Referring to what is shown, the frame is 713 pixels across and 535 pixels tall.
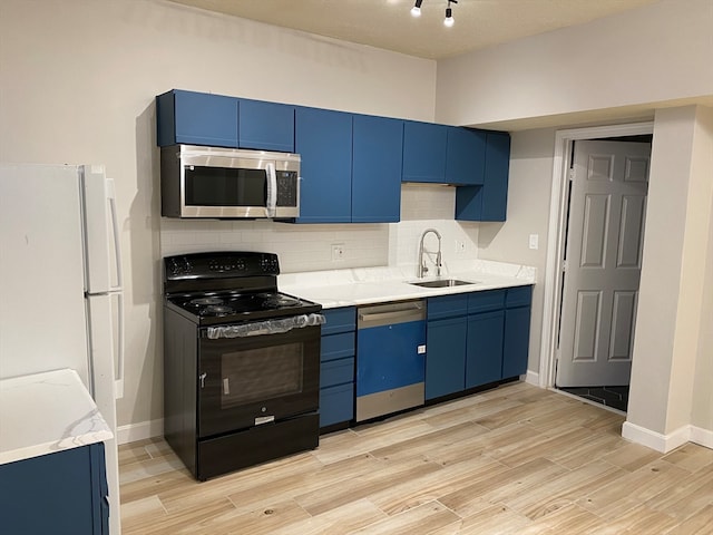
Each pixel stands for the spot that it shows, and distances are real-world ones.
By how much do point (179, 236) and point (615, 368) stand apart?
3699 mm

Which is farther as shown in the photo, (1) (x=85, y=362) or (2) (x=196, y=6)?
(2) (x=196, y=6)

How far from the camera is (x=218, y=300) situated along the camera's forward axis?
3408 millimetres

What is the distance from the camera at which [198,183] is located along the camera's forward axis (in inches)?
124

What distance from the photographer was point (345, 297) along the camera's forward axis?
367cm

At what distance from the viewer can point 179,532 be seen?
2.58 m

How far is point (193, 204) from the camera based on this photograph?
3.13 meters

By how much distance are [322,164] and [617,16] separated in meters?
1.98

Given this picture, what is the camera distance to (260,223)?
3.77 m

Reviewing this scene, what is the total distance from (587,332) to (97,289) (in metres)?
3.91

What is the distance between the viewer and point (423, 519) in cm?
273

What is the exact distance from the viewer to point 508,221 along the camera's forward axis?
4828 millimetres

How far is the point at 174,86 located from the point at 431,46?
188cm

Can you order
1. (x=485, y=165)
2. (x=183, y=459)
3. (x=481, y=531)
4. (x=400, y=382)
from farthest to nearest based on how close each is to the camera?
(x=485, y=165) → (x=400, y=382) → (x=183, y=459) → (x=481, y=531)

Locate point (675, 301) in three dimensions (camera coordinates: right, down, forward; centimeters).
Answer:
(193, 21, 341)

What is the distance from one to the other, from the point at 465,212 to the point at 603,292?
1.31m

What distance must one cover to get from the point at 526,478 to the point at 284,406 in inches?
56.1

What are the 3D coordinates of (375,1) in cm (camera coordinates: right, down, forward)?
(11, -152, 322)

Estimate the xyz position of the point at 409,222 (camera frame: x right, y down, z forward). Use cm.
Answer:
(43, -37, 459)

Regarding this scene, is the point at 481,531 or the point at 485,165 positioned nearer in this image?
the point at 481,531

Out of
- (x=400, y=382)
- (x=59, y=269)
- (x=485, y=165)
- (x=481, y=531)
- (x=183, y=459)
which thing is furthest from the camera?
(x=485, y=165)

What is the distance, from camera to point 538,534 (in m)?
2.64

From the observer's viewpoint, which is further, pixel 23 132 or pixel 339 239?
pixel 339 239
